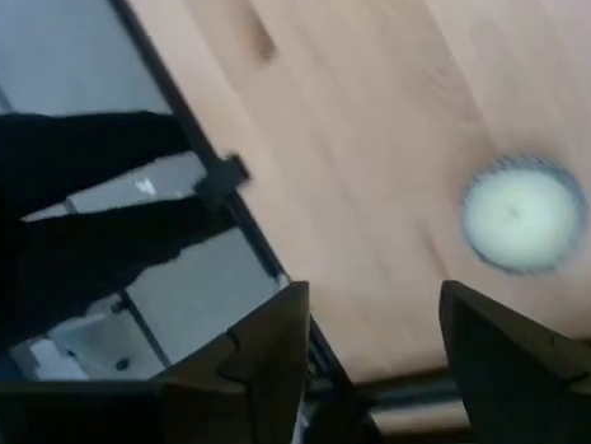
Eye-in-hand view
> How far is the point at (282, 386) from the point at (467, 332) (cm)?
4.0 centimeters
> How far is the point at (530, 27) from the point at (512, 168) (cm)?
7.2 centimeters
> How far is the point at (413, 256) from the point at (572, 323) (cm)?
10.5 centimeters
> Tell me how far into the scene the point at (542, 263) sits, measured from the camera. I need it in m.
0.212 meters
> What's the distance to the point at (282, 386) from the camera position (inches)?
3.0 inches
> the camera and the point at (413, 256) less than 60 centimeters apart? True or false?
true
